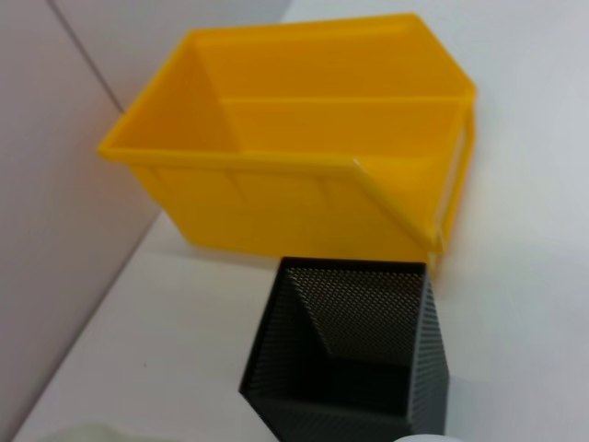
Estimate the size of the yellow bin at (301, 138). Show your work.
True span ≈ 25.0 cm
Opposite edges: (117, 122), (472, 142)
Span in pixels = √((472 - 117)² + (142 - 122)²) = 356 px
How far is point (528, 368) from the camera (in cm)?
32.1
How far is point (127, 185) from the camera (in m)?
0.470
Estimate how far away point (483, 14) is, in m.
0.564
